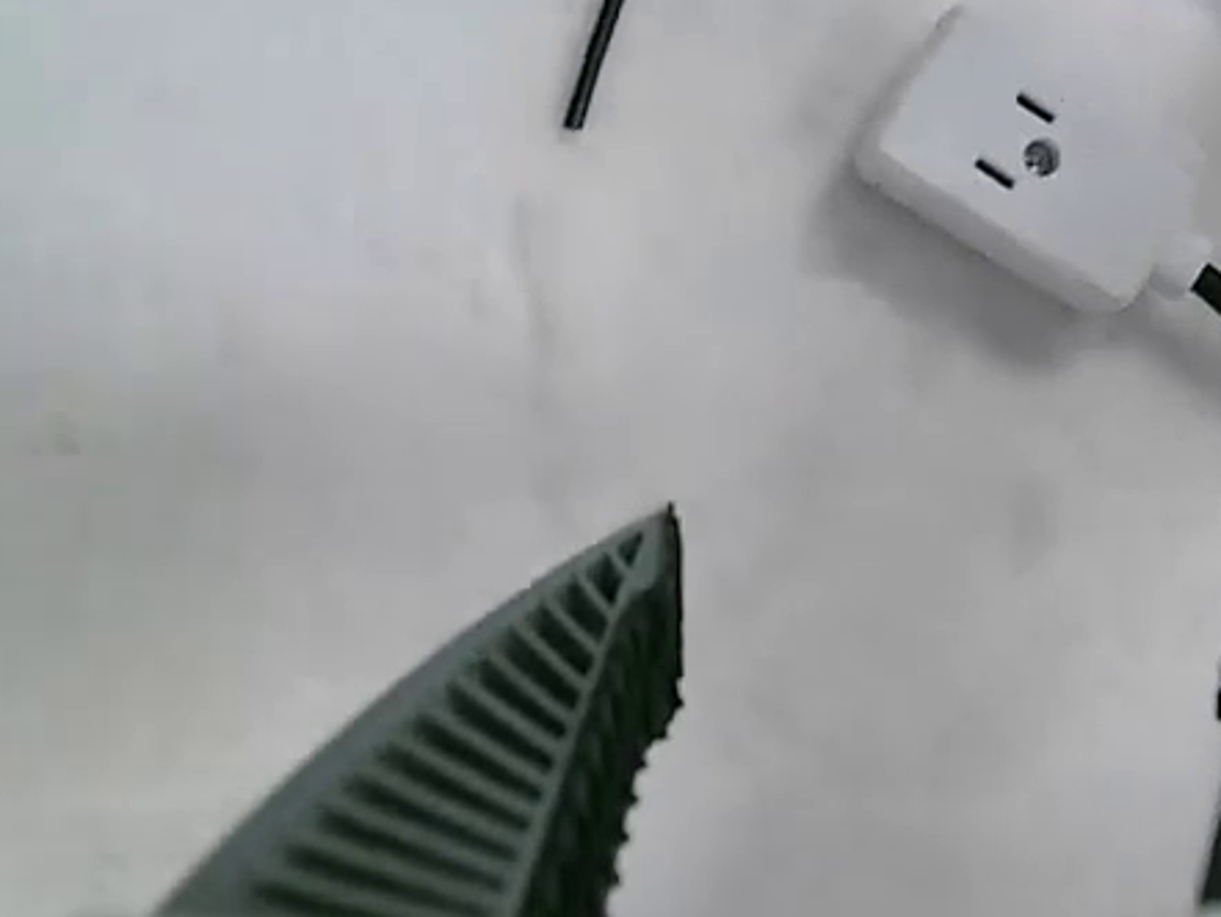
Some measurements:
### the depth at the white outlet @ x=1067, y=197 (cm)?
19.5

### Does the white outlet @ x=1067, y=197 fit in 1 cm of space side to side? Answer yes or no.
No

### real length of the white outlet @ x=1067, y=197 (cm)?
5.4

